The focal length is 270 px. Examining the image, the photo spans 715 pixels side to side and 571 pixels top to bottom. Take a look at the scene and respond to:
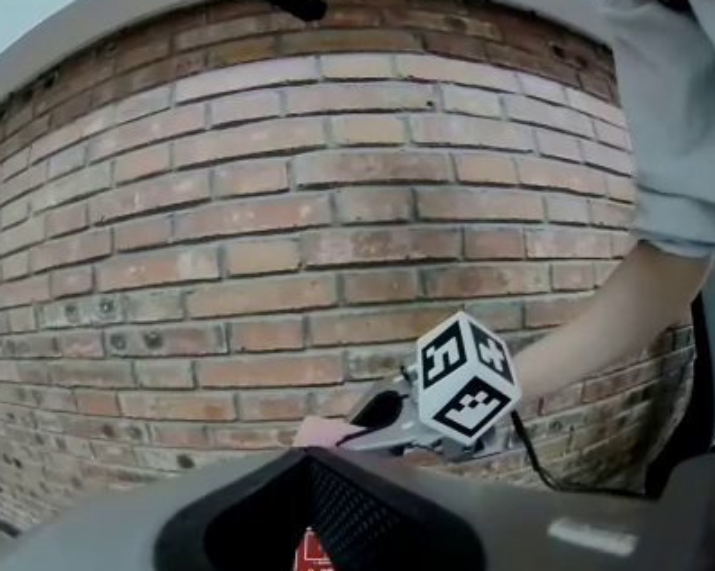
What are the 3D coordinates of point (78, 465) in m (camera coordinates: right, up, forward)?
(-0.604, -0.396, 0.322)

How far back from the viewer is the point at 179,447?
14.33 inches

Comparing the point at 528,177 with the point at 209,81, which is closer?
the point at 209,81

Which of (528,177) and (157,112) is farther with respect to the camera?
(528,177)

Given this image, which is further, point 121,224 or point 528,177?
point 528,177

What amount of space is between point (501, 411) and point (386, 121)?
15.92 inches

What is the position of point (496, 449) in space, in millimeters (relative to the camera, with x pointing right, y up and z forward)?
(274, -295, 449)

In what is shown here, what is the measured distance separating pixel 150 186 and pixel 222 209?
0.441ft

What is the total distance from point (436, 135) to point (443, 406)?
0.39 m

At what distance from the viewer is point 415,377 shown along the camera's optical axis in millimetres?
272

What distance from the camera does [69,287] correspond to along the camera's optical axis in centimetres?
31.9

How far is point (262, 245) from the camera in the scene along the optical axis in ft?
1.23

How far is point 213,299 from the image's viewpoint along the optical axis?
1.203 feet

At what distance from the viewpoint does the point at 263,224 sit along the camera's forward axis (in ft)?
1.23

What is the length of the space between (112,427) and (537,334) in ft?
2.64

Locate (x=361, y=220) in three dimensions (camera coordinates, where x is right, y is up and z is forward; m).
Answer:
(0.006, 0.094, 0.396)

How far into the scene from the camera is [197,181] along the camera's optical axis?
35.6 cm

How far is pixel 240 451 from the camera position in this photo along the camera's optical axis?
382mm

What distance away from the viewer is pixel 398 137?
40.0cm

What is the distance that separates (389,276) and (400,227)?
73 mm
